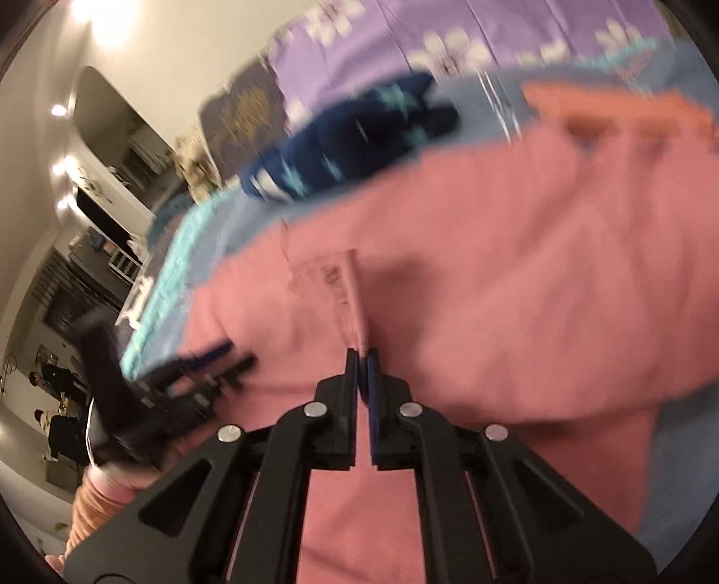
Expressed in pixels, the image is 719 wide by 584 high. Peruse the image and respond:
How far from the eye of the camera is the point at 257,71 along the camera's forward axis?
0.80 meters

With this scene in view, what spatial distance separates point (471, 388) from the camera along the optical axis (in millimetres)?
103

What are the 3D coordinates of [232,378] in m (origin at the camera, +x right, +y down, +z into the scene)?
(-0.101, 0.074, 0.191)

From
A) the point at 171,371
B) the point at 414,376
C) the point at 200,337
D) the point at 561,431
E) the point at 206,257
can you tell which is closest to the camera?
the point at 561,431

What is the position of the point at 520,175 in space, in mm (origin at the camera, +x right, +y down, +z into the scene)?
(102, -70, 145)

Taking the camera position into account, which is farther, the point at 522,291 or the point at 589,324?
the point at 522,291

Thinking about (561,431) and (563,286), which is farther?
(563,286)

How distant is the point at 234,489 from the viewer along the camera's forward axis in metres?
0.05

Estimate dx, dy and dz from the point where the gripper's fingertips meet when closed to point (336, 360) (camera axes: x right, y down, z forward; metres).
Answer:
(-0.015, 0.008, 0.027)

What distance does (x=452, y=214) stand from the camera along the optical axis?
0.547 feet

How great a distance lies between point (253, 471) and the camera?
0.211 ft

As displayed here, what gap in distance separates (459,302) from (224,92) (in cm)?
132.2

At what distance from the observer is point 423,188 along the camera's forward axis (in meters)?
0.20

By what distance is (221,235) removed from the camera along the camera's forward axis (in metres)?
0.59

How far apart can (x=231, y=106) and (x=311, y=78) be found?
1.417 feet

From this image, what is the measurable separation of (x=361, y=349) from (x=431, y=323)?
0.04m

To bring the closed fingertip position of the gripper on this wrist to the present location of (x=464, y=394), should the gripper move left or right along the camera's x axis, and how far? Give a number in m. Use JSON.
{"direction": "right", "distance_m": 0.042}

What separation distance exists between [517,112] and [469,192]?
22.8 centimetres

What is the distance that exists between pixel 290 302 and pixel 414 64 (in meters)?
0.77

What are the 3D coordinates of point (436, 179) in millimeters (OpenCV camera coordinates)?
(59, -82, 199)

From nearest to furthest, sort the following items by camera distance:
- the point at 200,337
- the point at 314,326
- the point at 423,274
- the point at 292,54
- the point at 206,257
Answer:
the point at 423,274
the point at 314,326
the point at 200,337
the point at 206,257
the point at 292,54

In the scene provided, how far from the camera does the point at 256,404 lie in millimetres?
172

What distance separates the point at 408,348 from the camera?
133 mm

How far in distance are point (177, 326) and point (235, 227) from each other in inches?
10.26

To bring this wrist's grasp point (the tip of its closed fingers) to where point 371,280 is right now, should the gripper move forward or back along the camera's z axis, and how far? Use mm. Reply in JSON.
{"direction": "forward", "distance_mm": 45}

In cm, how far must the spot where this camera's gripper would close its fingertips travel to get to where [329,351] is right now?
3.9
